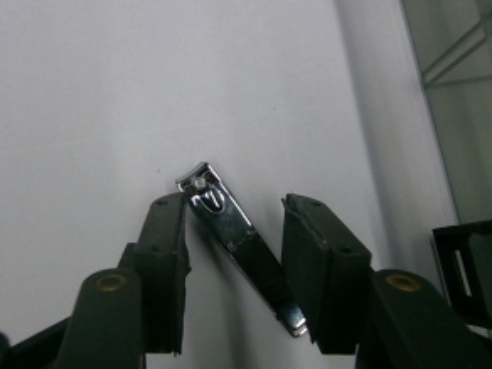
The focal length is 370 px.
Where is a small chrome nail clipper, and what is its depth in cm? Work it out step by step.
Location: (243, 245)
Edges: (234, 261), (262, 239)
Span in the image = √((262 − 234)² + (261 − 239)²) = 36 px
True span ≈ 1.0 cm
Distance = focal length × true span ÷ span in the image = 370 × 1.0 ÷ 36 = 10.3 cm
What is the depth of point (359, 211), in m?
0.112
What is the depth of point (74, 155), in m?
0.117
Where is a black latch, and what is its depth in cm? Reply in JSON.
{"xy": [479, 272], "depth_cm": 8.8}
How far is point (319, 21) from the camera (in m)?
0.122
